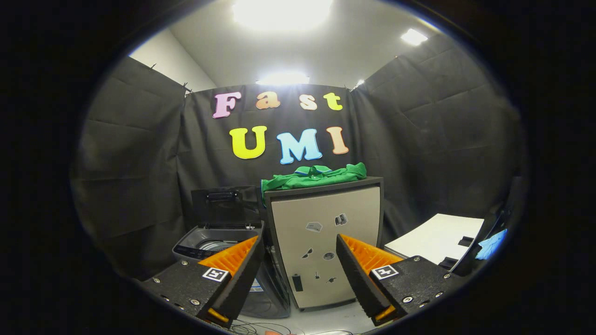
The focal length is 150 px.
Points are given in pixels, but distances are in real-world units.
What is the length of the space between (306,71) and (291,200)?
103.09 inches

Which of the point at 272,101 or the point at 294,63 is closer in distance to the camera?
the point at 272,101

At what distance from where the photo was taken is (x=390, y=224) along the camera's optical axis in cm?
106.6

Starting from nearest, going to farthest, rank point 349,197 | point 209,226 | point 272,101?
point 349,197 → point 209,226 → point 272,101

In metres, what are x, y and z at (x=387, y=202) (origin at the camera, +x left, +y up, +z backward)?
(-0.721, -0.276, -1.130)

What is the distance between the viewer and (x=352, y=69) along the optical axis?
1.911 metres

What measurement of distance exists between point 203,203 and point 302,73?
2.653m

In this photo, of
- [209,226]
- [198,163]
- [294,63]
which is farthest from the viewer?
[294,63]

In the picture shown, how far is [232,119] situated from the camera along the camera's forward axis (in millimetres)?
1196

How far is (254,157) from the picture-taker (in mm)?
1245

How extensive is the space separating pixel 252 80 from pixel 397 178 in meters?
2.735

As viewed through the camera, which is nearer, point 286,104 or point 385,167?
point 385,167

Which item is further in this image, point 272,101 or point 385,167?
point 272,101

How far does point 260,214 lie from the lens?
714mm

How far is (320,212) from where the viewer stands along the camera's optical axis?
0.458 meters

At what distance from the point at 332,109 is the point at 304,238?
4.707ft

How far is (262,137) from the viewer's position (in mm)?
1271

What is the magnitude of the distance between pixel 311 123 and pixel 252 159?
66.8 centimetres

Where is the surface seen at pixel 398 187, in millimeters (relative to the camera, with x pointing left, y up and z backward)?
(-762, -123, -1032)

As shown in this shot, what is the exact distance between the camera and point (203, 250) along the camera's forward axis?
42.5 centimetres

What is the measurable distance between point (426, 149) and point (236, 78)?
2.843m

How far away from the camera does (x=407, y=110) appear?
851 millimetres

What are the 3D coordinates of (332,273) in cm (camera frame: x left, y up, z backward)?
(-12.7, -47.7, -49.3)
